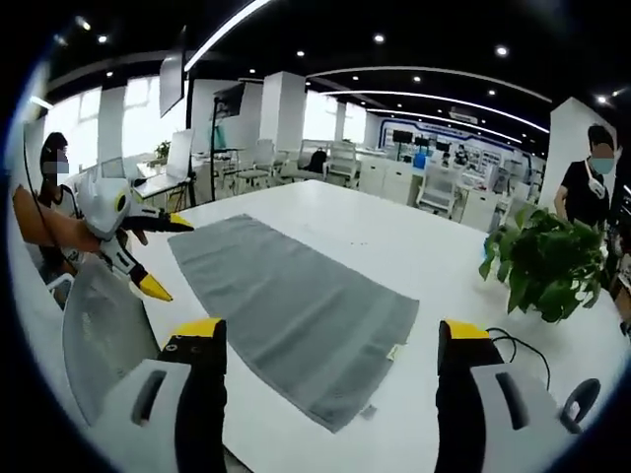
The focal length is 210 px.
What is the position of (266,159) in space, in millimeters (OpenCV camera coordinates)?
(-1077, -1280, 3501)

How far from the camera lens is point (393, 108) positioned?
5.707 meters

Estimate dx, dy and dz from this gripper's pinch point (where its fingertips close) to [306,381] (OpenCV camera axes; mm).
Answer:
(-43, 178, 130)

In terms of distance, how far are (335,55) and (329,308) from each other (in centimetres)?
455.3

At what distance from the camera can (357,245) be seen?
66.0cm

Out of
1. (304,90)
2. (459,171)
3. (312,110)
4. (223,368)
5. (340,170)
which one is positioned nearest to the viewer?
(223,368)

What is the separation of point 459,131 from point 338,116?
395.4 cm

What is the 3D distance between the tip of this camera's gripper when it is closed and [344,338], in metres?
0.258

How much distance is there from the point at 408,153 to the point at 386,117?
1507mm

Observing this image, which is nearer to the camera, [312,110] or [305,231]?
[305,231]

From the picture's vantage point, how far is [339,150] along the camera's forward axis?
10.032 ft

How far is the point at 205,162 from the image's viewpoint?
2.196m

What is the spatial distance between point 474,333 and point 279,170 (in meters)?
4.266

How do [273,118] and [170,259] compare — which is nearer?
[170,259]

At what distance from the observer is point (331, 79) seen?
463.3 centimetres

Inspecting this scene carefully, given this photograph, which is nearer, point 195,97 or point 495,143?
point 195,97

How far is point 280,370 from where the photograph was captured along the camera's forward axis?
0.271 m

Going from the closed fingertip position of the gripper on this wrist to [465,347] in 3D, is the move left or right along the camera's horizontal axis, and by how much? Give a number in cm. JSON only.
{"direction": "right", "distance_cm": 5.6}

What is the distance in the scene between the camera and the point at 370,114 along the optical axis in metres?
5.967

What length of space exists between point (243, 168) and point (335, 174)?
5.722ft

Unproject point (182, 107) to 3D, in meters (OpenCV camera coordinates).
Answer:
(-3.152, -2.685, 3.170)

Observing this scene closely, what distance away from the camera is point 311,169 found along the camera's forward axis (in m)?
3.032

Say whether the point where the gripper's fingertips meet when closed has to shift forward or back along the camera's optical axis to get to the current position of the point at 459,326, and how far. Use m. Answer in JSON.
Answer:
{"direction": "back", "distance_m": 0.037}

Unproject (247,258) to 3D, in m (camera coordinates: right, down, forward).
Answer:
(-0.215, 0.078, 0.540)

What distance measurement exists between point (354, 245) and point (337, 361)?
403 mm

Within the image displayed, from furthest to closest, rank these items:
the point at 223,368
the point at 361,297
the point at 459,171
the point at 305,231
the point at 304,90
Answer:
the point at 304,90 > the point at 459,171 > the point at 305,231 > the point at 361,297 > the point at 223,368

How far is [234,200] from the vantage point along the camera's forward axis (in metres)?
0.959
